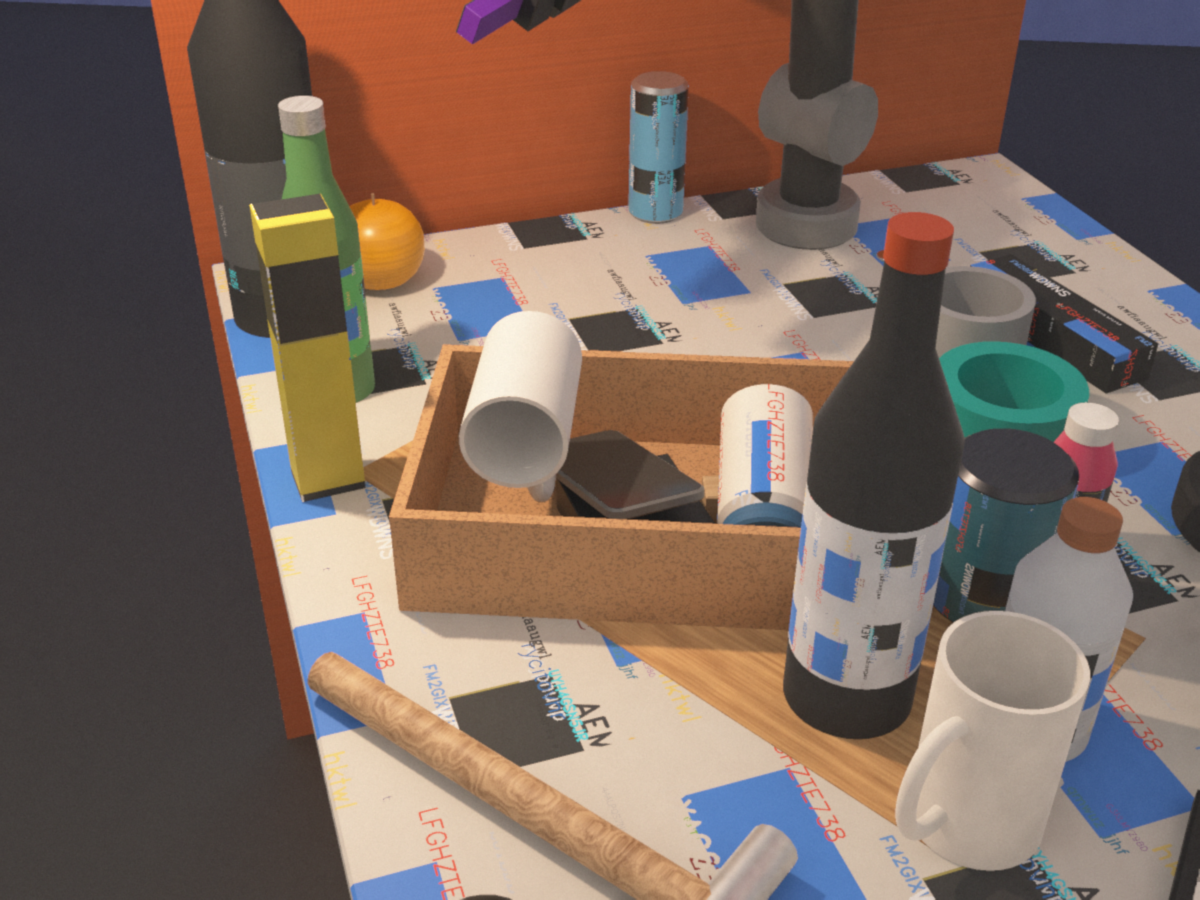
Q1. Of the can @ x=657, y=146 and point x=620, y=447, which one is farther from the camera?
1. the can @ x=657, y=146
2. point x=620, y=447
A1. 1

Q2. In three-dimensional space, how far apart are the bottle @ x=877, y=505 and the can @ x=657, y=146?
1. 0.365 metres
2. 0.664 metres
3. 0.110 metres
4. 0.200 metres
A2. 2

Q3. Camera-to-bottle @ x=877, y=505 range?
1. 0.672 metres
2. 0.364 metres
A3. 1

Q4. Estimate the camera's range to point x=70, y=628.
1. 0.814 metres
2. 1.768 metres
3. 0.375 metres
A4. 2

